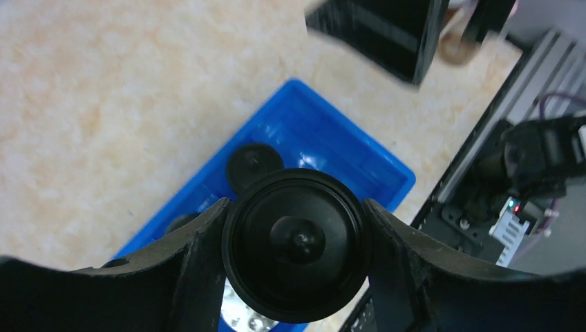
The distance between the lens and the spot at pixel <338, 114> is 369 mm.
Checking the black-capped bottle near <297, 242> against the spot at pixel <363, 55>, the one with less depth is the black-capped bottle near <297, 242>.
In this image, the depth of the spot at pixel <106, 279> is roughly 47 mm.
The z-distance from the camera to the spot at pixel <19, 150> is 411 mm.
